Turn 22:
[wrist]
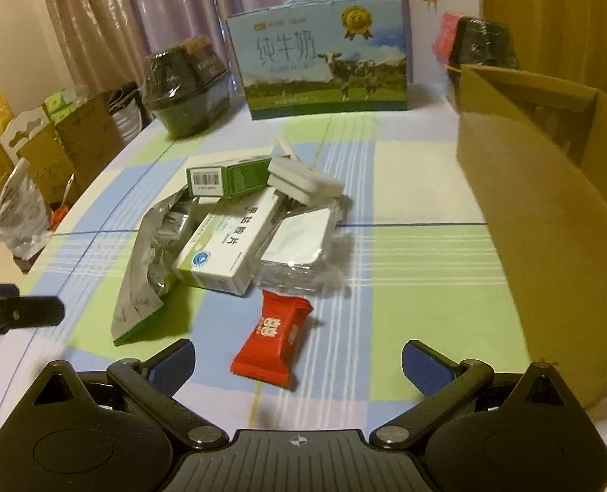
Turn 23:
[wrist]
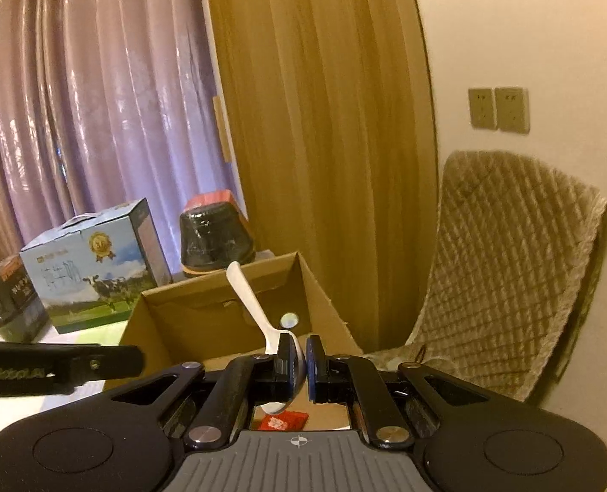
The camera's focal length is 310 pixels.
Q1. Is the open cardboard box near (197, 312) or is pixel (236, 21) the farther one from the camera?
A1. pixel (236, 21)

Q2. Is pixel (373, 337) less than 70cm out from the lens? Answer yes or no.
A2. no

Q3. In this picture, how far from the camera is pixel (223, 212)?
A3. 49.6cm

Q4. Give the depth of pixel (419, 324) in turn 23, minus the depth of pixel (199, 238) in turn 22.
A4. 53.9cm

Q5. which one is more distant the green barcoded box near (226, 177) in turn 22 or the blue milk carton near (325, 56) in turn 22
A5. the blue milk carton

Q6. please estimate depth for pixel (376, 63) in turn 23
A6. 65.3cm

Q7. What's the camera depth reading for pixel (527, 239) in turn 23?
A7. 46.0cm

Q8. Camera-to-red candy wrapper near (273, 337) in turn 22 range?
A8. 20.8cm

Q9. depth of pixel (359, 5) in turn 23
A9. 59.0cm

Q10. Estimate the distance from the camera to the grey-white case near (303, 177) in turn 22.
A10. 28.3cm

